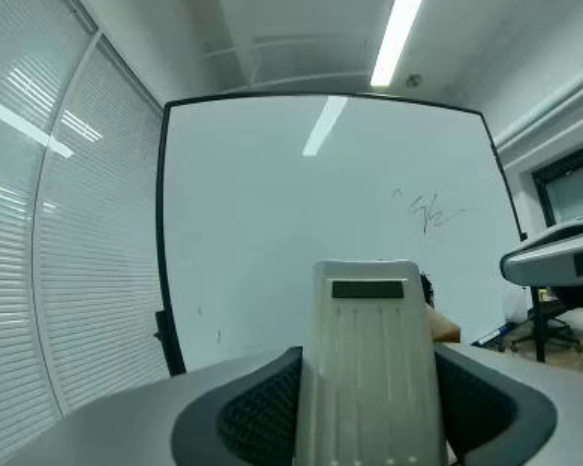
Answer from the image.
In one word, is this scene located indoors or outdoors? Indoors
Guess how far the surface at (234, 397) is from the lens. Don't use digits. Seven centimetres.
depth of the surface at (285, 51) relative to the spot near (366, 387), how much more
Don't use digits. Two hundred forty centimetres.
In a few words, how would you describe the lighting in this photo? Cool, artificial overhead lighting
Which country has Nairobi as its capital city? Nairobi is the capital city of Kenya.
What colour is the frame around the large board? The frame around the large board is black.
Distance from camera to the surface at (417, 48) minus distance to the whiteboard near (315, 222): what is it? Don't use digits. One hundred fifty-one centimetres.
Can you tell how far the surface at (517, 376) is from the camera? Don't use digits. Four centimetres.
